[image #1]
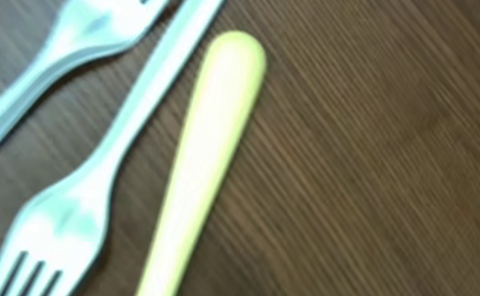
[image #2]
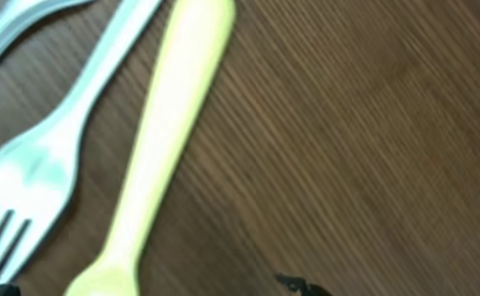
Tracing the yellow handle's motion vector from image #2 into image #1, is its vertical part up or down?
down
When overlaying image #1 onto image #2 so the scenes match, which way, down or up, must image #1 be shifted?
up
